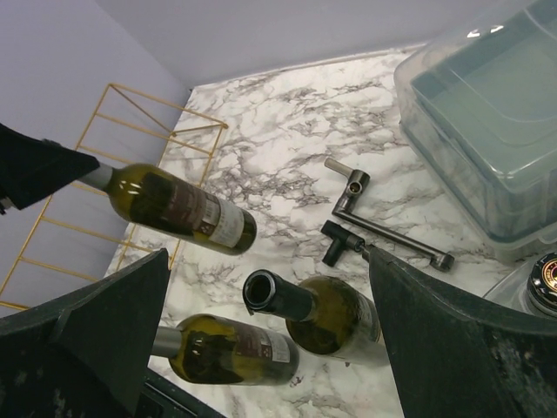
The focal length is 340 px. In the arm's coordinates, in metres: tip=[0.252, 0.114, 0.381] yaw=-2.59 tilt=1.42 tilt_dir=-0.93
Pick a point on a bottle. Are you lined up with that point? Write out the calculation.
Bottle: at (148, 196)
Spot straight below the gripper: (423, 355)
Error right in the picture ≈ -0.218 m
Error up in the picture ≈ 0.153 m
Picture right, in the arm's axes = (cos(yaw), sin(yaw)) = (cos(-2.59), sin(-2.59)) = (-0.852, -0.524)
Picture up, in the arm's axes = (-sin(yaw), cos(yaw)) = (0.524, -0.852)
Move = error right · picture right + error up · picture up = -0.218 · (-0.852, -0.524) + 0.153 · (0.524, -0.852) = (0.266, -0.016) m
Goal = tip + move = (0.252, 0.114) + (0.266, -0.016) = (0.518, 0.098) m
Length of the move = √(0.266² + (-0.016)²) = 0.266 m
Lined up (within 0.02 m)? 0.266 ≥ 0.02, so no
